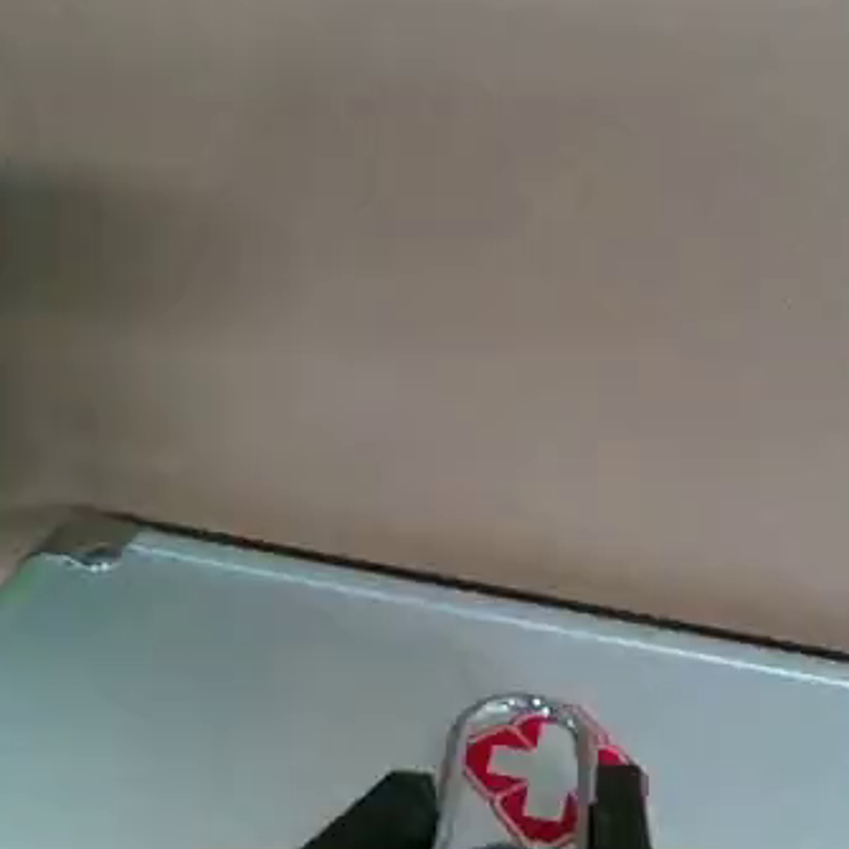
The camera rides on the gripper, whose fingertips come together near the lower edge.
What distance is the red cross emblem from the robot's fingertips? [centimeters] A rough figure will do. Format: JSON

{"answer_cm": 2}

